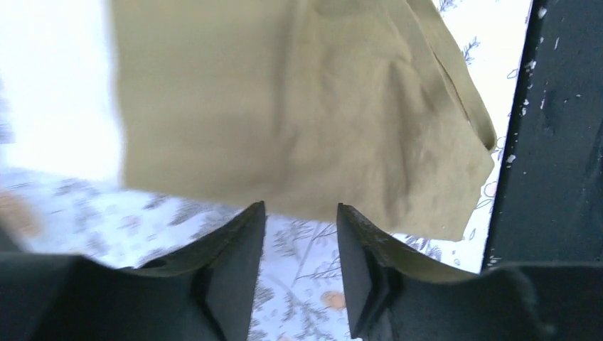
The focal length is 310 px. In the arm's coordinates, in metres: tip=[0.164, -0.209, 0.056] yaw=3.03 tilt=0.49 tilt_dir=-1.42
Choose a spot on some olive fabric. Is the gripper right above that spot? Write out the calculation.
Olive fabric: pixel (302, 106)
Going straight down, the gripper lands at: (308, 178)
Error right in the picture ≈ -0.004 m
Error up in the picture ≈ 0.043 m
Picture right, in the arm's axes = (cos(yaw), sin(yaw)) = (cos(3.03), sin(3.03)) = (-0.994, 0.111)
Picture up, in the arm's axes = (-sin(yaw), cos(yaw)) = (-0.111, -0.994)
Move = error right · picture right + error up · picture up = -0.004 · (-0.994, 0.111) + 0.043 · (-0.111, -0.994) = (-0.001, -0.043) m
New position = tip + move = (0.164, -0.209) + (-0.001, -0.043) = (0.163, -0.252) m
Distance to move = √((-0.001)² + (-0.043)²) = 0.043 m
Lined up (within 0.02 m)? 0.043 ≥ 0.02, so no
